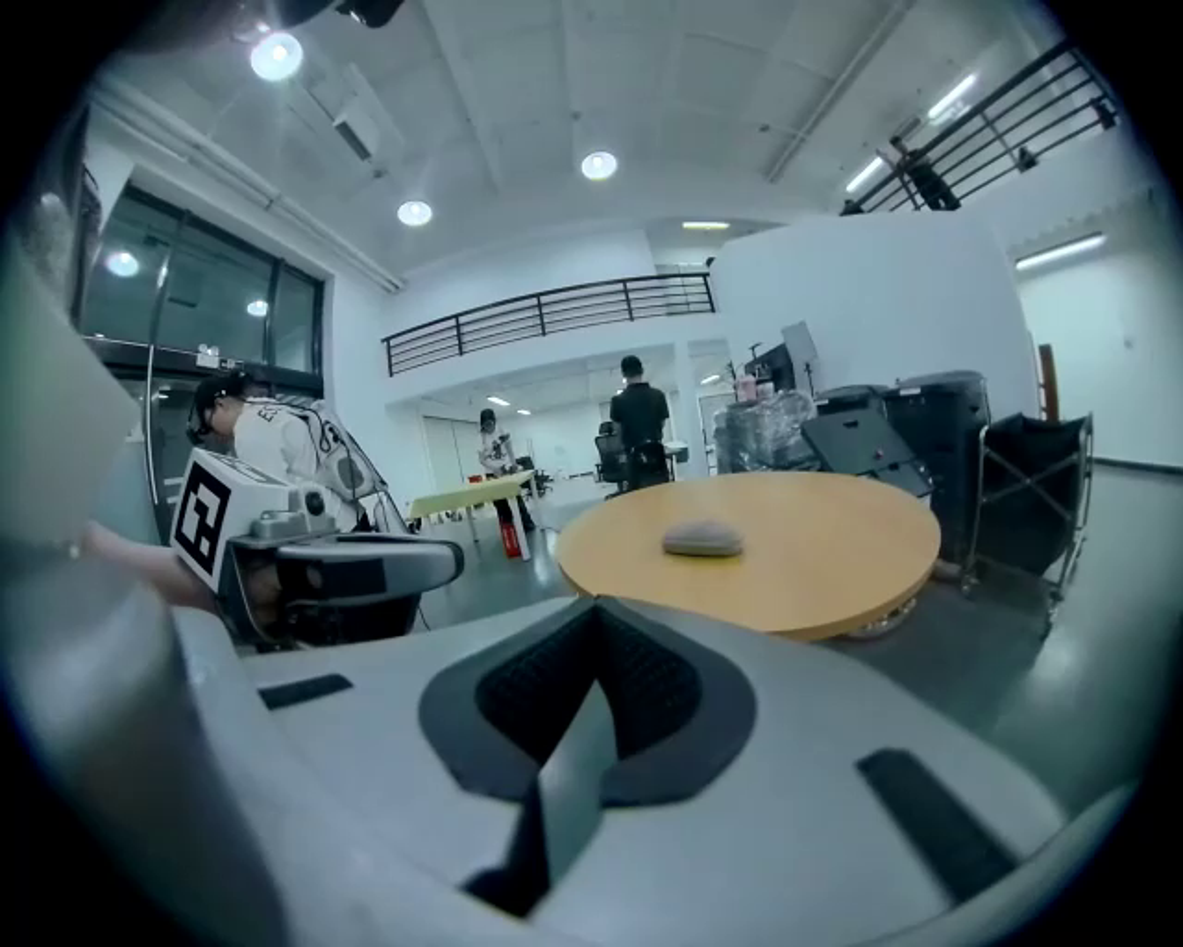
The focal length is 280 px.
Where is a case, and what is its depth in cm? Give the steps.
Location: (703, 542)
Edge pixels: (662, 539), (742, 539)
Span in the image = 742 - 662 = 80 px
True span: about 15.5 cm
Depth = focal length * true span / span in the image = 280 * 15.5 / 80 = 54.2 cm
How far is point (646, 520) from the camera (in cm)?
77.6
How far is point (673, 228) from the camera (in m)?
4.332
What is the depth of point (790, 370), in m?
2.425
